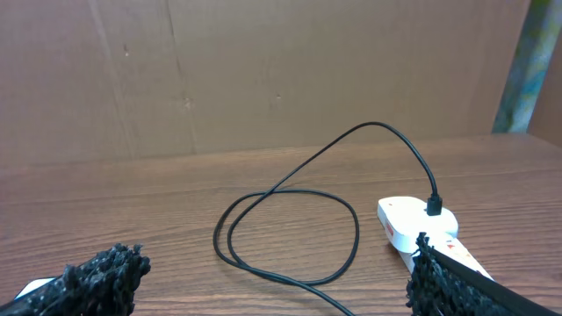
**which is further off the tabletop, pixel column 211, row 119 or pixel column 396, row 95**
Pixel column 396, row 95 is higher.

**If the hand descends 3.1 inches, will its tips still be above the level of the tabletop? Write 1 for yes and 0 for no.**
1

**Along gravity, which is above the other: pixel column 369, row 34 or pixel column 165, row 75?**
It's pixel column 369, row 34.

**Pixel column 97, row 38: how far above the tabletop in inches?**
Its height is 10.0 inches.

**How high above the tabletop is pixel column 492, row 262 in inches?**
Its height is 0.0 inches.

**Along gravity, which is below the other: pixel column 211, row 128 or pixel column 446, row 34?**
Pixel column 211, row 128 is lower.

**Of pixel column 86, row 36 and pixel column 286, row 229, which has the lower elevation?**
Pixel column 286, row 229 is lower.

